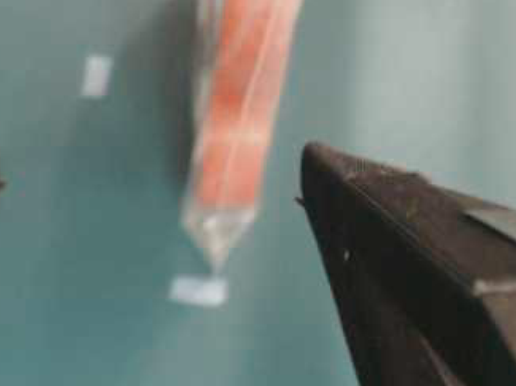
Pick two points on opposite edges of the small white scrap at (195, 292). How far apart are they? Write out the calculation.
True size ~ 1.7 cm
Edge pixels: (170, 292), (227, 292)
Apparent size = 227 - 170 = 57 px
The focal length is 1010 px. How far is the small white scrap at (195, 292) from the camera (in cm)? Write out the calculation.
Distance = focal length * true size / apparent size = 1010 * 1.7 / 57 = 30.1 cm
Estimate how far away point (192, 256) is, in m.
0.309
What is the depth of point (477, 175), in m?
0.336
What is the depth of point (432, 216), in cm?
10.5
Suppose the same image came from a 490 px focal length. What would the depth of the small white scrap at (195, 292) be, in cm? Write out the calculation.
Distance = focal length * true size / apparent size = 490 * 1.7 / 57 = 14.6 cm
